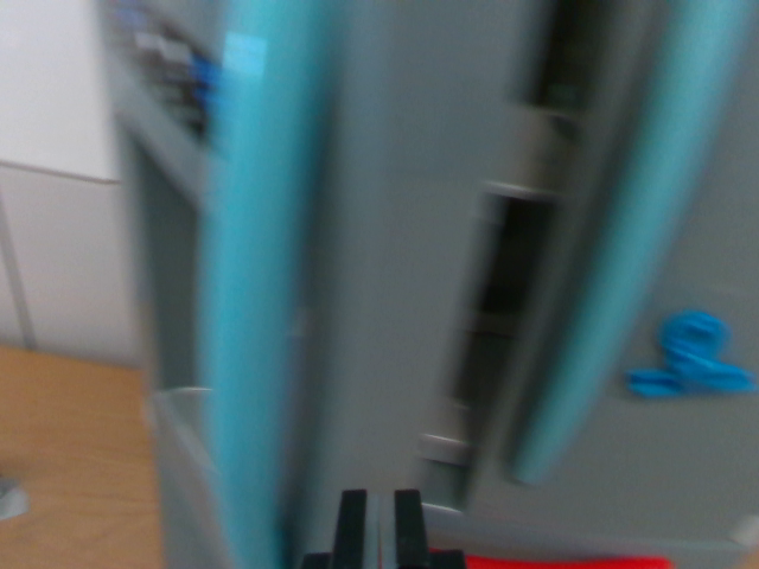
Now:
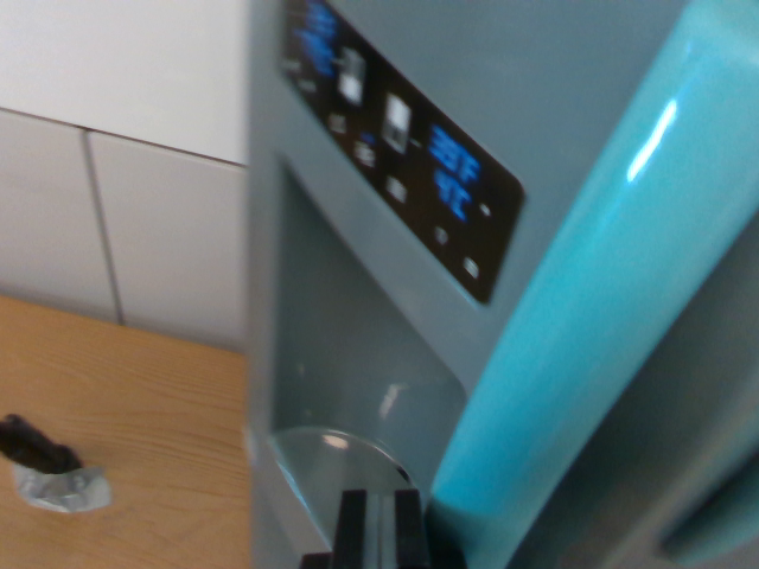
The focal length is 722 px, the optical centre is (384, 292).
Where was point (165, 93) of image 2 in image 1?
[60, 121]
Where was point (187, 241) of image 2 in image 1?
[91, 262]
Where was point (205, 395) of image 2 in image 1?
[117, 409]
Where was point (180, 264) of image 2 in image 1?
[86, 286]
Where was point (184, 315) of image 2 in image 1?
[93, 338]
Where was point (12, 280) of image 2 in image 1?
out of view
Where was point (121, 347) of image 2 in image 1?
[32, 372]
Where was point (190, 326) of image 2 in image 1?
[100, 348]
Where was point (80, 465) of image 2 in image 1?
out of view
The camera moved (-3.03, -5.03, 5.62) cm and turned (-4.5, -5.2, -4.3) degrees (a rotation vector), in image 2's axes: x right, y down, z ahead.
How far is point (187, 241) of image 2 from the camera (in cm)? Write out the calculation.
Same point in image 1: (91, 262)
Lens distortion: small
Corrected for the turn = (91, 262) rotated by (4.5, 5.2, 4.3) degrees = (168, 188)
Shift in y = 188 − 241 = -53 px
Pixels from centre = 188 − 292 = -104 px
Depth = (focal length × move down − pixels from centre × move ahead) / shift = (722 × (-5.03) − (-104) × 5.62) / (-53) = (-3631.66 − (-584.48)) / (-53) = -3047.18 / (-53) = 57.5 cm
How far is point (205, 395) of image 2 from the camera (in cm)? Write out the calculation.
Same point in image 1: (117, 409)
Lens distortion: small
Corrected for the turn = (117, 409) rotated by (4.5, 5.2, 4.3) degrees = (186, 332)
Shift in y = 332 − 395 = -63 px
Pixels from centre = 332 − 292 = 40 px
Depth = (focal length × move down − pixels from centre × move ahead) / shift = (722 × (-5.03) − 40 × 5.62) / (-63) = (-3631.66 − 224.8) / (-63) = -3856.46 / (-63) = 61.2 cm
